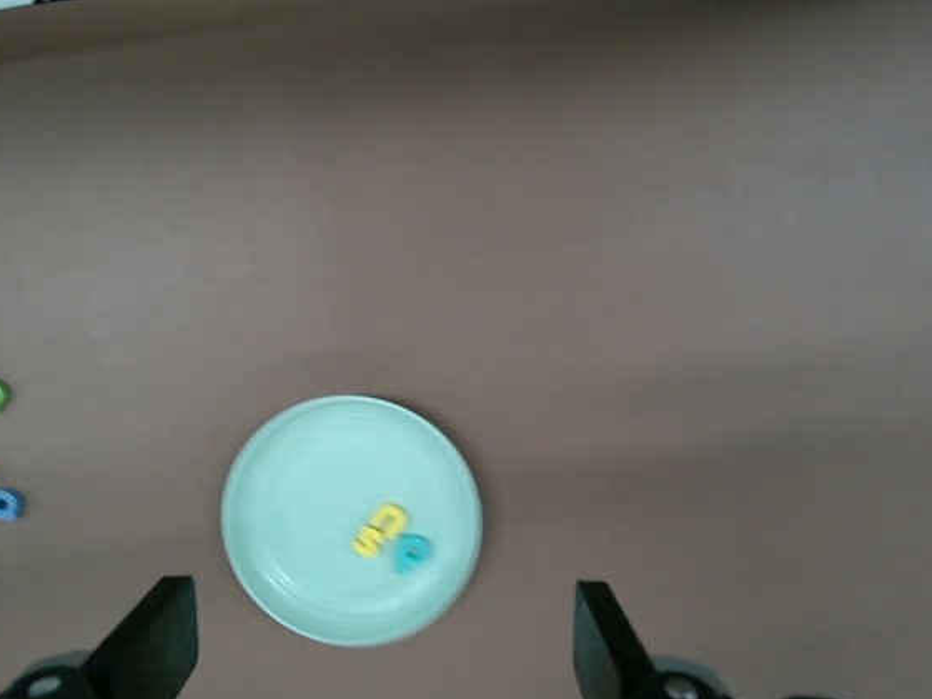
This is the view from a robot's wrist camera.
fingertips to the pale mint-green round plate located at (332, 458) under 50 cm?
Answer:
Yes
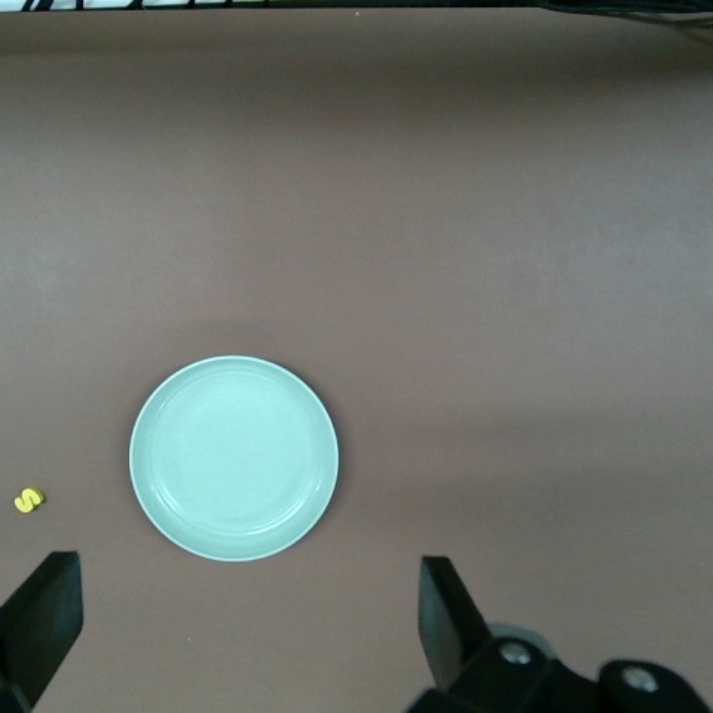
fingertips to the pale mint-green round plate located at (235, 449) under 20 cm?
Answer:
No
